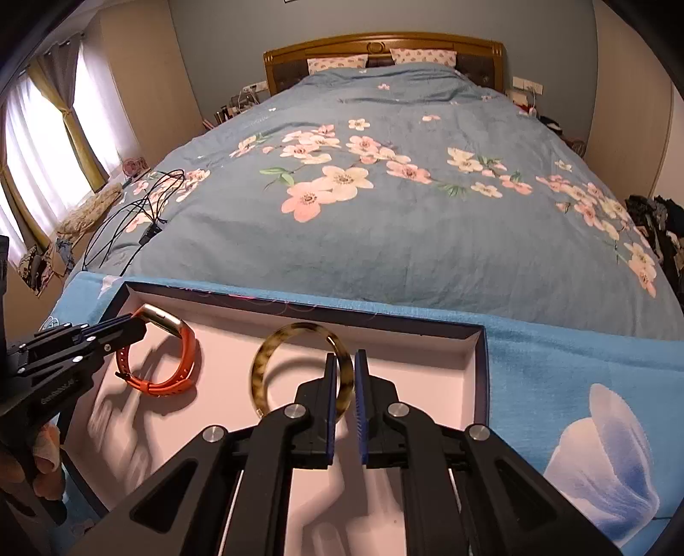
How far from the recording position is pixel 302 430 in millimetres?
69

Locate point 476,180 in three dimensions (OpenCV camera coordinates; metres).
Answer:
(0.255, -0.222, 0.423)

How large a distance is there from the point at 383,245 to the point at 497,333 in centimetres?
19.5

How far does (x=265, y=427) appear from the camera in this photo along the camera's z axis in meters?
0.07

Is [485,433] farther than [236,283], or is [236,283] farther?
[236,283]

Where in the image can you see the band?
(187,355)

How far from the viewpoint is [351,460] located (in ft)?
0.38

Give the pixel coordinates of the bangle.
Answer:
(260,371)

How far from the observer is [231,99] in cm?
174.9

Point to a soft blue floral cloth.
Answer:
(576, 384)

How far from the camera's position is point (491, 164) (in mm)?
483

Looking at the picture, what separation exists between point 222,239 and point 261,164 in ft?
0.59

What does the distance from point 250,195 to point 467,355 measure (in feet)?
1.27

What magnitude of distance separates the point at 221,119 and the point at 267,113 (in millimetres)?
1238

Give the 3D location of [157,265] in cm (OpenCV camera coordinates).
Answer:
(-32.1, -5.3, 36.8)

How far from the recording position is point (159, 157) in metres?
1.71

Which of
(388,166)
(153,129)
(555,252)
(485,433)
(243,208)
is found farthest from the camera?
(153,129)

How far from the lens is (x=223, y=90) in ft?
5.63

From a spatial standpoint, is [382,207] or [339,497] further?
[382,207]

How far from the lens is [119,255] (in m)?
0.48
